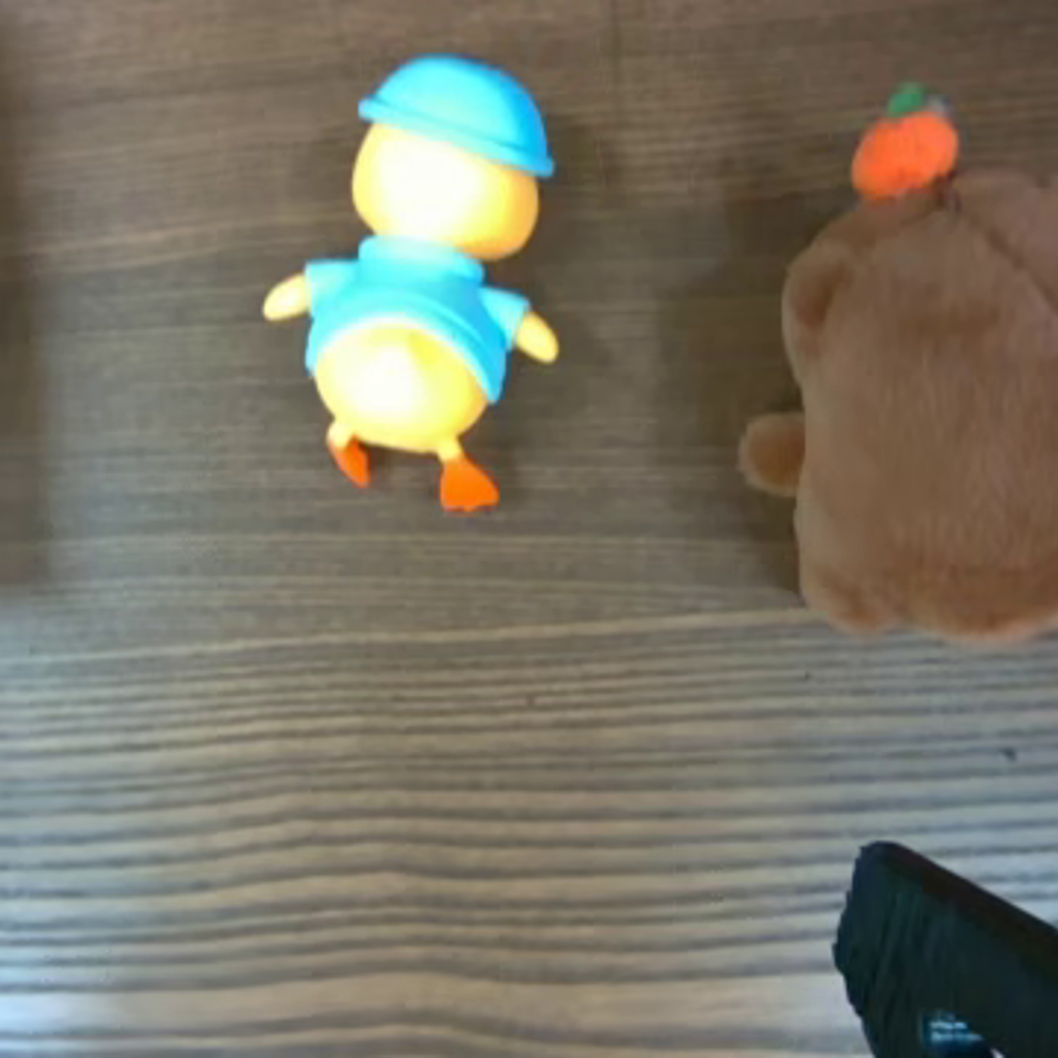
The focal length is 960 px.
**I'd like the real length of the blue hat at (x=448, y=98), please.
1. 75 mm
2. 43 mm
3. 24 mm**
2

